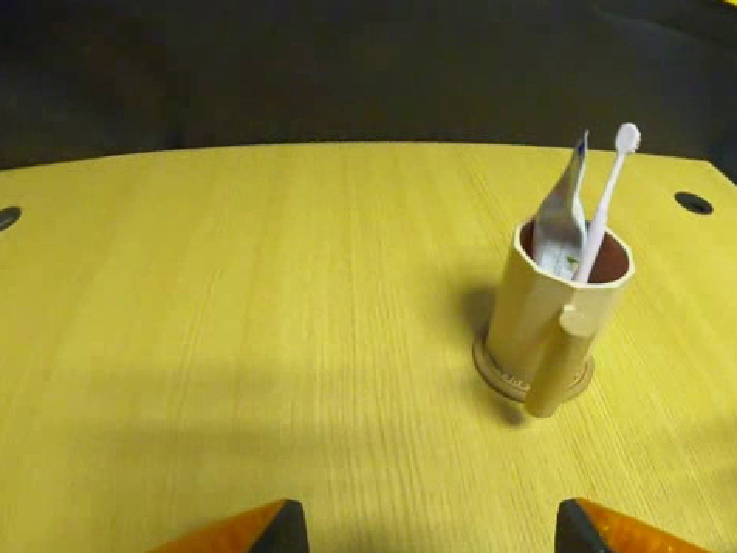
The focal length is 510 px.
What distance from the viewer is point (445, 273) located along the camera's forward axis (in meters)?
0.419

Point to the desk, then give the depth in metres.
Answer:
[144,344], 0.349 metres

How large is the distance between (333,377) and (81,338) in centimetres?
21.0

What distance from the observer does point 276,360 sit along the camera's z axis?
0.343m

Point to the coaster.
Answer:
(505, 381)

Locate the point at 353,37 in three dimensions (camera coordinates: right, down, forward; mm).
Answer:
(-22, -273, 451)

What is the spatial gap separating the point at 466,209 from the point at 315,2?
285 millimetres

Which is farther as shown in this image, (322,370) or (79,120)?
(79,120)

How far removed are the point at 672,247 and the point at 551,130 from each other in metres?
0.229

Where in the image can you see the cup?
(550,321)

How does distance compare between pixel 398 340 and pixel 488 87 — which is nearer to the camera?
pixel 398 340

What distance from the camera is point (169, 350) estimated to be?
1.132 ft

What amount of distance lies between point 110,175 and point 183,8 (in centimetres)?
24.5

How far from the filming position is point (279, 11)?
0.417 metres

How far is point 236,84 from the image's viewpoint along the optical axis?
1.607 feet

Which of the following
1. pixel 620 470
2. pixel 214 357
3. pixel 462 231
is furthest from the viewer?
pixel 462 231

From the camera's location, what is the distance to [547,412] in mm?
271

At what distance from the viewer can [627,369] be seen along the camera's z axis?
1.107ft

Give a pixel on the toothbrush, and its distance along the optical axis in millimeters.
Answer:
(612, 183), 279 millimeters

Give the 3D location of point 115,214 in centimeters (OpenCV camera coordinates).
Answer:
(-27.2, -7.6, 47.9)

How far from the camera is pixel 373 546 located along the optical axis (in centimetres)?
24.0
